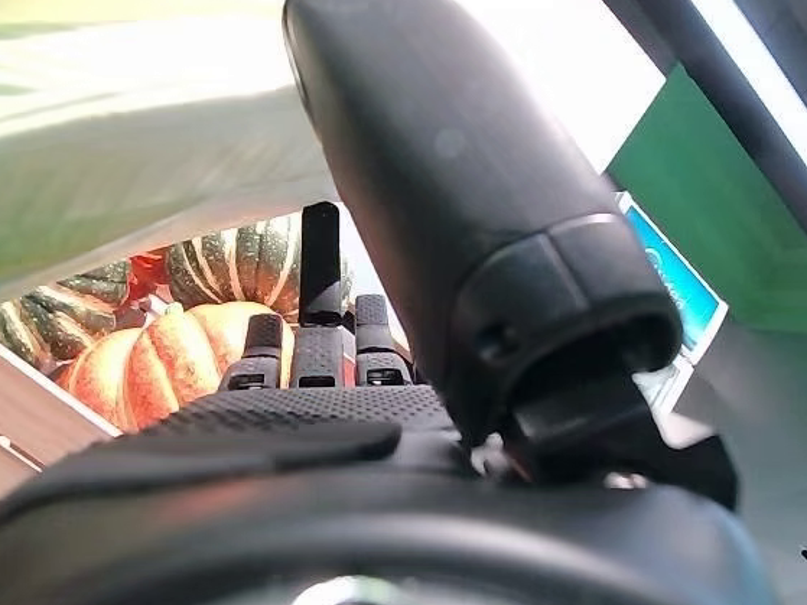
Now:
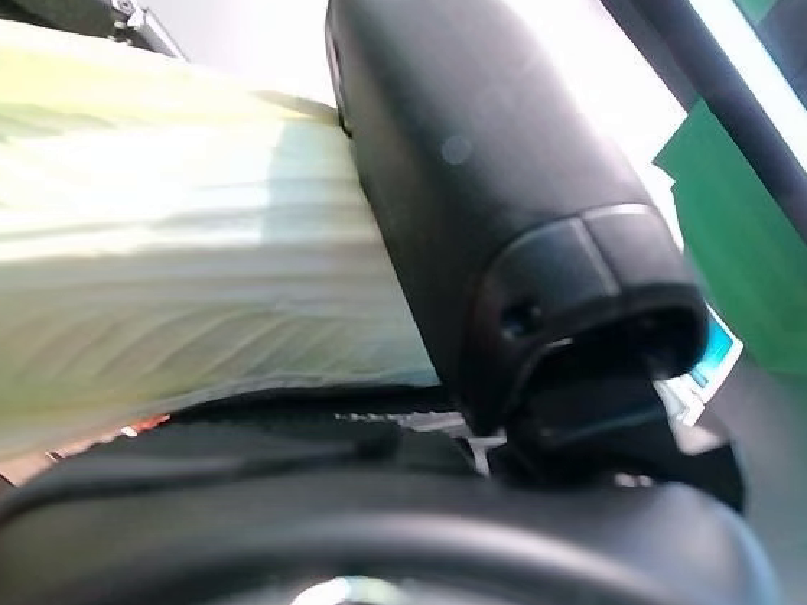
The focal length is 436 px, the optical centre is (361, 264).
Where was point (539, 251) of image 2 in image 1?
moved
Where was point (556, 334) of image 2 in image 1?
on the gripper
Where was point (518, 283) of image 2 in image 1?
on the gripper
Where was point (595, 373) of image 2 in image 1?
on the gripper
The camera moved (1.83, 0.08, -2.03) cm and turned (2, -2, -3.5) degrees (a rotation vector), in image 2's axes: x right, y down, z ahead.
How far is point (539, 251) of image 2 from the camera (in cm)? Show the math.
Match in image 1: it moved, so can't triangulate
Depth ≈ 5.1 cm
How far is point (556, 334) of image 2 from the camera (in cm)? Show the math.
Match in image 1: it moves with the camera, so can't triangulate
Depth ≈ 4.9 cm
